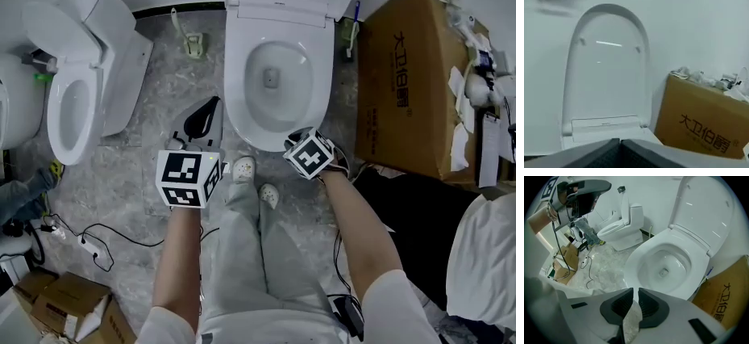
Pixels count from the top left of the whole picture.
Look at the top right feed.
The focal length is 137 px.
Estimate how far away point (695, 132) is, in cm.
73.1
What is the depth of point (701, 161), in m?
0.066
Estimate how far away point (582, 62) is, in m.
0.533
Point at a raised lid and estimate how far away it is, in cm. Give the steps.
Position in the image: (606, 66)
Opposite edges: (600, 5), (607, 117)
Size in pixels = √((607 − 600)² + (117 − 5)²) = 112 px
Physical size ≈ 48.2 cm
Distance = focal length × physical size / size in pixels = 137 × 48.2 / 112 = 59.0 cm
